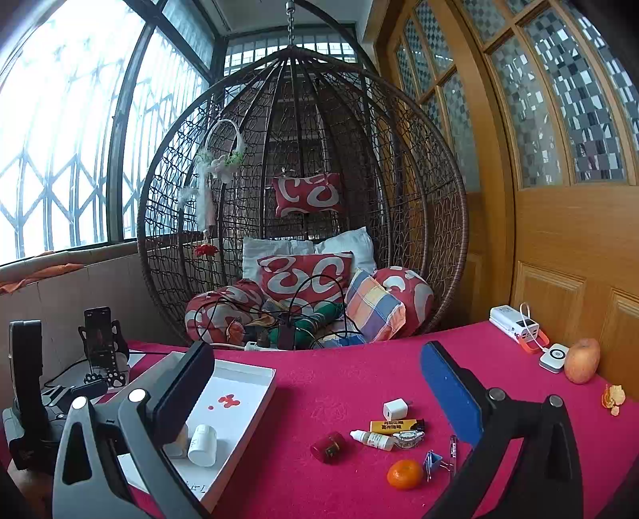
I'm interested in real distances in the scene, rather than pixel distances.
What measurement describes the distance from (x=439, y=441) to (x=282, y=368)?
333 mm

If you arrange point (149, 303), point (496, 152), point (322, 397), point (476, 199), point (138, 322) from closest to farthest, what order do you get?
point (322, 397) → point (496, 152) → point (476, 199) → point (138, 322) → point (149, 303)

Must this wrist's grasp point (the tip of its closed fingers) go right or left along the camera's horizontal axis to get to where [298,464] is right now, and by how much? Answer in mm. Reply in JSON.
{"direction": "left", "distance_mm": 26}

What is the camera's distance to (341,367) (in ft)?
1.528

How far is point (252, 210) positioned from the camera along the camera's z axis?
1090 millimetres

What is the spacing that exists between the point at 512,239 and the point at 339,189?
736 millimetres

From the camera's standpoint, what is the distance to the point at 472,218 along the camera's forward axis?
0.656 metres

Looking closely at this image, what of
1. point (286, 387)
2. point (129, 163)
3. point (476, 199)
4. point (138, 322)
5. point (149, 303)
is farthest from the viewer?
point (129, 163)

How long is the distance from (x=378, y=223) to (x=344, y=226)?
0.577 ft

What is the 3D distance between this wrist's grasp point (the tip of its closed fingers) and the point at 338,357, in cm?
40.2

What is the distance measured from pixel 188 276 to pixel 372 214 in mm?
801

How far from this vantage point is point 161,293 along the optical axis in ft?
1.989

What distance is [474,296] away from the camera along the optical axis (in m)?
0.678

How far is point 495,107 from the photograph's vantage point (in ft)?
1.434

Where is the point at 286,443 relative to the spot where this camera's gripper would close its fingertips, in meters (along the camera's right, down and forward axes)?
(-0.043, 0.206, 0.151)

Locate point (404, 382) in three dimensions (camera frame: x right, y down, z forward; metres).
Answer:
(0.157, 0.202, 0.389)

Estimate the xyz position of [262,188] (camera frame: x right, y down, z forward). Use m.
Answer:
(-0.248, -0.373, 1.064)

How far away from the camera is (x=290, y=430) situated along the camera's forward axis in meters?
0.307

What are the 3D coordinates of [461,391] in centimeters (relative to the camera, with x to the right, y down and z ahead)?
(5.1, 4.3, 6.9)

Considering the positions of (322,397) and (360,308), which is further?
(360,308)

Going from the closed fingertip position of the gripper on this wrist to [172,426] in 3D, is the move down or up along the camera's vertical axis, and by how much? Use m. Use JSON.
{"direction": "down", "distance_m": 0.019}

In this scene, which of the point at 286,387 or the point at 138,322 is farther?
the point at 138,322

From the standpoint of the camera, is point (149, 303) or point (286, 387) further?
point (149, 303)

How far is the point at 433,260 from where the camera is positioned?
0.731 meters

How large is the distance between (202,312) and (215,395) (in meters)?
0.273

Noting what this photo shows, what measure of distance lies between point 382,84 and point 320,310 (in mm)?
761

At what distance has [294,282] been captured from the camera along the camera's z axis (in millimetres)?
940
